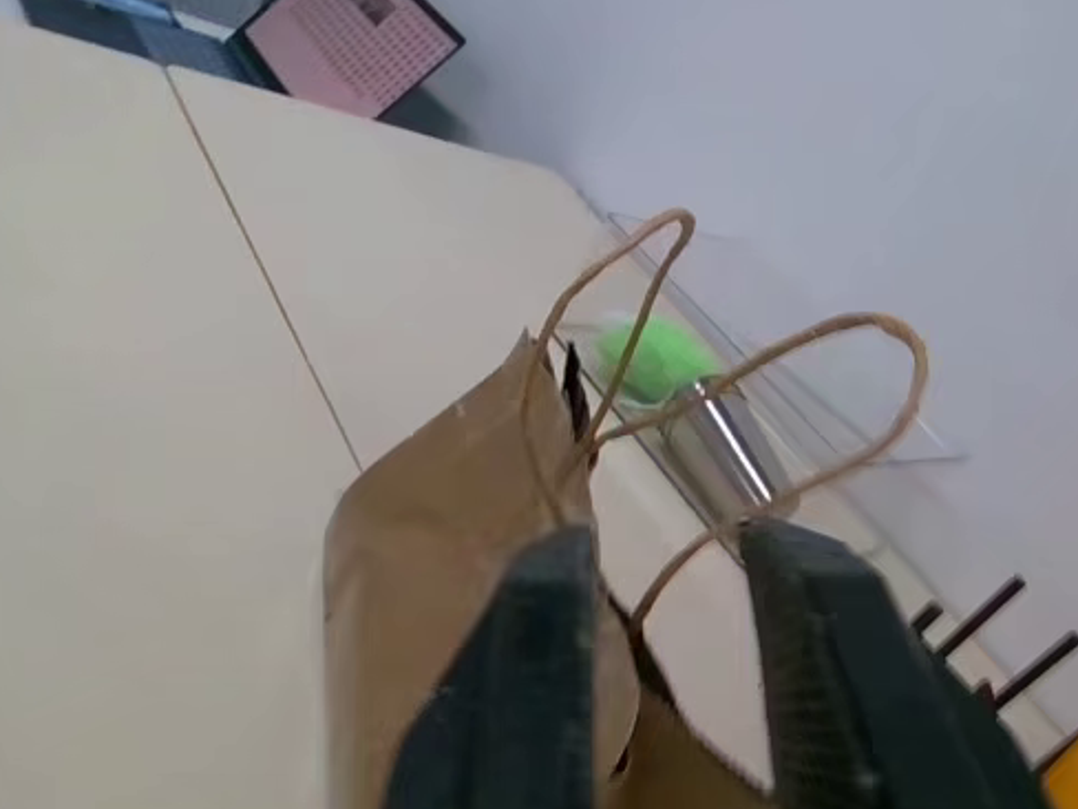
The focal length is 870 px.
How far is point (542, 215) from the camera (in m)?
0.771
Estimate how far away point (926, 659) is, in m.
0.071
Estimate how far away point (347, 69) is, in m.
1.039
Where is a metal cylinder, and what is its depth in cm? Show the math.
Pixel: (719, 449)
Edge pixels: (686, 478), (764, 435)
Span in the image = √((764 - 686)² + (478 - 435)²) = 89 px
Real span ≈ 5.3 cm
Depth = focal length × real span / span in the image = 870 × 5.3 / 89 = 51.8 cm
